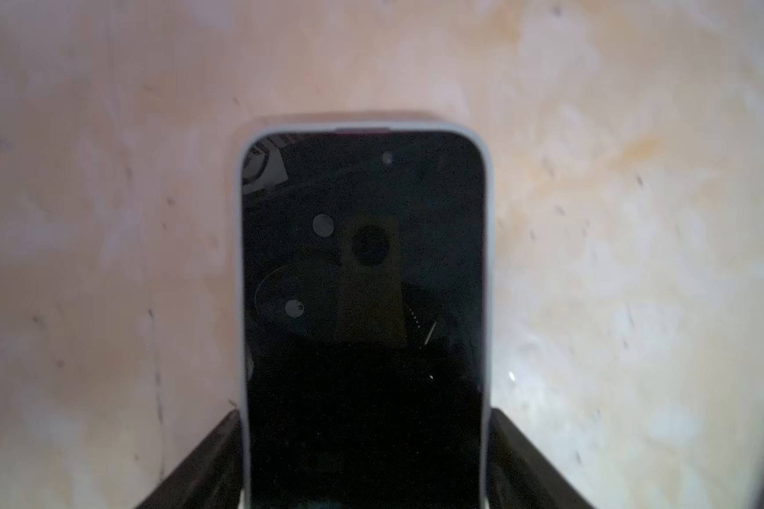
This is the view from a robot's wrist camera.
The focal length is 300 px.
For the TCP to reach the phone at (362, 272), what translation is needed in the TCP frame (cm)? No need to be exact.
right by 0 / up by 4 / forward by 2

